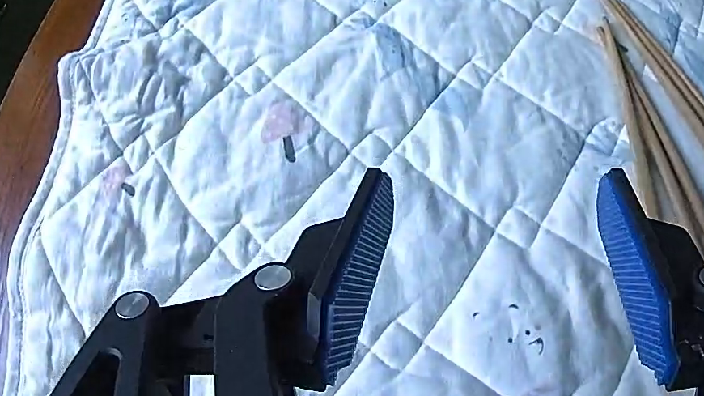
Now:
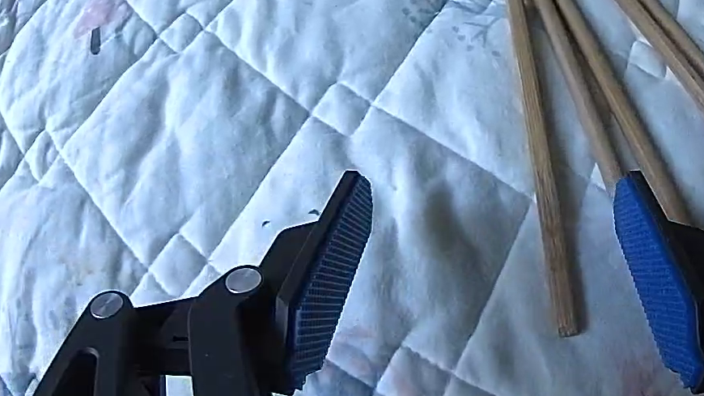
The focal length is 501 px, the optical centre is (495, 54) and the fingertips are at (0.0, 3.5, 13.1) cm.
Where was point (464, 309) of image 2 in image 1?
[612, 371]
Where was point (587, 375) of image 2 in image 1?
out of view
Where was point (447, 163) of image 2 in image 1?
[599, 271]
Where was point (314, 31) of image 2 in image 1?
[492, 164]
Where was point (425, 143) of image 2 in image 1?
[584, 257]
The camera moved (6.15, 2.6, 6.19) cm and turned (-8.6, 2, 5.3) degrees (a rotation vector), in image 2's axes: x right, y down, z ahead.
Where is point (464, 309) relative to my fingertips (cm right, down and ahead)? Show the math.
Match in image 1: (612, 371)
Lens distortion: too large to triangulate
Depth ≈ 12.8 cm
Right of the camera ≈ -0.9 cm
Down from the camera ≈ 7.2 cm
From the fingertips = (right, down, depth) − fingertips = (-0.9, 7.2, 12.8) − (0.0, 3.5, 13.1) = (-0.9, 3.7, -0.3) cm
Would the fingertips close on that exact spot? no
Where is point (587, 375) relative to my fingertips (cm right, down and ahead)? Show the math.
Match in image 1: out of view, so can't triangulate
Depth ≈ 11.9 cm
Right of the camera ≈ 2.6 cm
Down from the camera ≈ 9.1 cm
From the fingertips = (right, down, depth) − fingertips = (2.6, 9.1, 11.9) − (0.0, 3.5, 13.1) = (2.6, 5.6, -1.2) cm
Would the fingertips close on that exact spot? no
